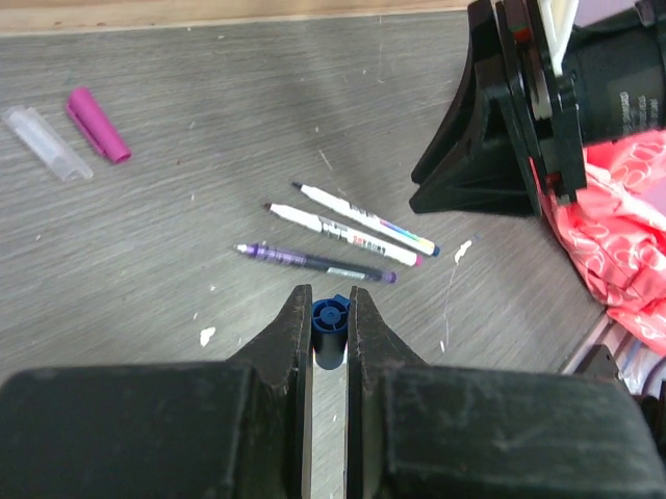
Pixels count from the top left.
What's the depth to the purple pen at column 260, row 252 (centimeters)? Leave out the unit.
25

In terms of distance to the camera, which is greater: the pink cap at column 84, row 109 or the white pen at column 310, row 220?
white pen

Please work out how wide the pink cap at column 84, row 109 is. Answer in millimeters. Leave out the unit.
15

